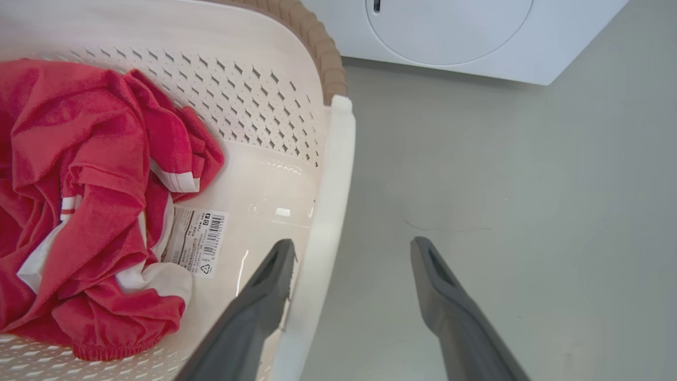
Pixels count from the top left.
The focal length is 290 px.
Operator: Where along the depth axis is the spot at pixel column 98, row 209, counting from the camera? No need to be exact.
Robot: 179 mm
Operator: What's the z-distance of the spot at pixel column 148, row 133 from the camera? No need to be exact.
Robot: 208 mm
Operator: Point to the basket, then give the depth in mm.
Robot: column 150, row 34, 170 mm
